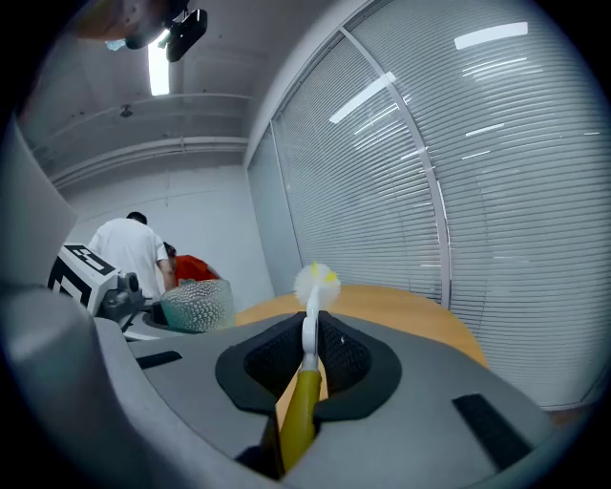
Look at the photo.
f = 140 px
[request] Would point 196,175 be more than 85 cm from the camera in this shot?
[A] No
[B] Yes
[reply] B
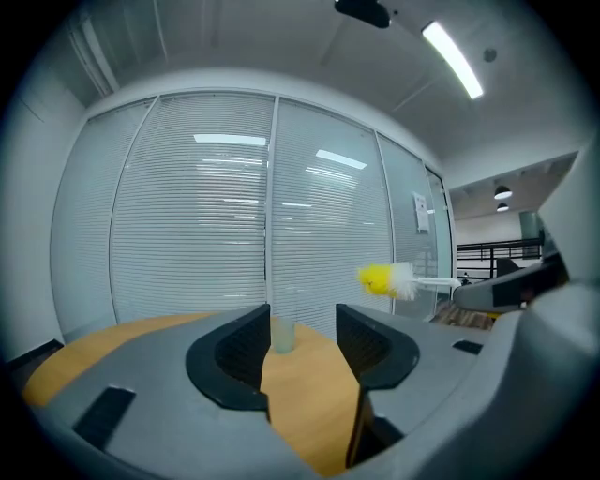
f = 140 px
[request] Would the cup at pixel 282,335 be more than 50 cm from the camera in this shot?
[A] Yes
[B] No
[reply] B
